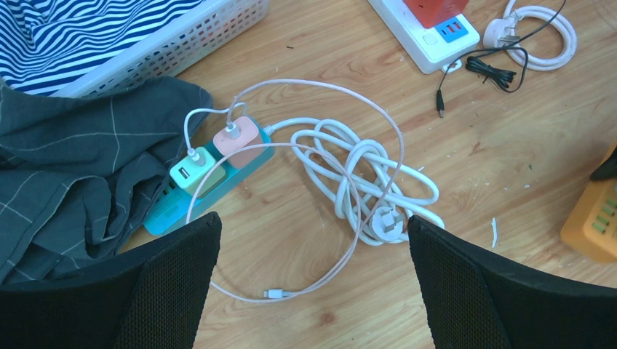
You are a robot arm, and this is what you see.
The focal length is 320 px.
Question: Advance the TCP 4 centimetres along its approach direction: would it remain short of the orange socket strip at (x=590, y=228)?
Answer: Yes.

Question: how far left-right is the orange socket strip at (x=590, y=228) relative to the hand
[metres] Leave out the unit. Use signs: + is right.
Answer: 0.275

